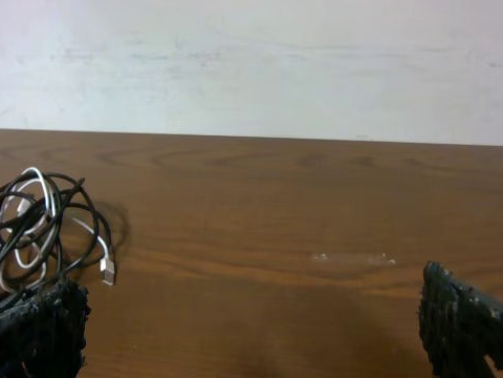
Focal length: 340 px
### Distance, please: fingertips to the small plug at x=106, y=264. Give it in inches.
10.8

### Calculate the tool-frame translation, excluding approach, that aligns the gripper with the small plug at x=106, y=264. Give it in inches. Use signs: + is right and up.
[-5.4, -5.3]

